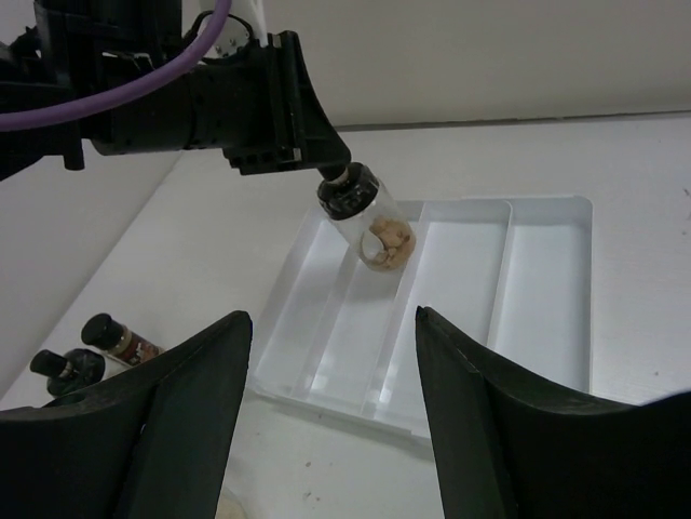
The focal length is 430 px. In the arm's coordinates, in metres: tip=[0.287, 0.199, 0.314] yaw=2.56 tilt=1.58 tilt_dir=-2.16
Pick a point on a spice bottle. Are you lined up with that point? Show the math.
Spice bottle: pixel (102, 332)
Going straight down, the gripper lands at: (466, 495)
Offset right in the picture ≈ -0.363 m
Offset up in the picture ≈ 0.175 m
Picture right, in the arm's axes = (cos(yaw), sin(yaw)) = (cos(2.56), sin(2.56)) = (-0.836, 0.549)
Picture up, in the arm's axes = (-sin(yaw), cos(yaw)) = (-0.549, -0.836)
Move = offset right * picture right + offset up * picture up = -0.363 * (-0.836, 0.549) + 0.175 * (-0.549, -0.836) = (0.207, -0.346) m
New position = tip + move = (0.287, 0.199) + (0.207, -0.346) = (0.494, -0.147) m
Length of the move = sqrt(0.207^2 + (-0.346)^2) = 0.403 m
Lined up (within 0.02 m)? 0.403 >= 0.02, so no
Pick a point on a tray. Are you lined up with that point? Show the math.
Tray: pixel (500, 265)
Going straight down, the gripper lands at: (466, 495)
Offset right in the picture ≈ 0.078 m
Offset up in the picture ≈ 0.211 m
Picture right, in the arm's axes = (cos(yaw), sin(yaw)) = (cos(2.56), sin(2.56)) = (-0.836, 0.549)
Picture up, in the arm's axes = (-sin(yaw), cos(yaw)) = (-0.549, -0.836)
Move = offset right * picture right + offset up * picture up = 0.078 * (-0.836, 0.549) + 0.211 * (-0.549, -0.836) = (-0.181, -0.134) m
New position = tip + move = (0.287, 0.199) + (-0.181, -0.134) = (0.106, 0.065) m
Length of the move = sqrt((-0.181)^2 + (-0.134)^2) = 0.225 m
Lined up (within 0.02 m)? 0.225 >= 0.02, so no
